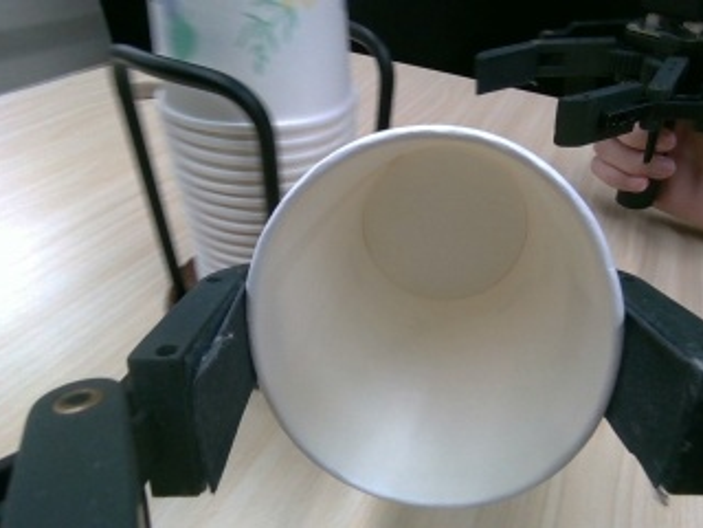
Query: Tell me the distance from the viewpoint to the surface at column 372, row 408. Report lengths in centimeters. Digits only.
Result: 9.8
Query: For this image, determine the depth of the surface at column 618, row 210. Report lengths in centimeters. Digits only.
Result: 33.4
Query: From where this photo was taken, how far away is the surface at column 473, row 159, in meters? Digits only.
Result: 0.110
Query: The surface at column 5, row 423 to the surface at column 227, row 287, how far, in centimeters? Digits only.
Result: 16.4
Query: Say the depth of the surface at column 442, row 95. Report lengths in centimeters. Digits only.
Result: 50.7
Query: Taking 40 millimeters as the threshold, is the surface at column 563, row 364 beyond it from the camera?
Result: yes
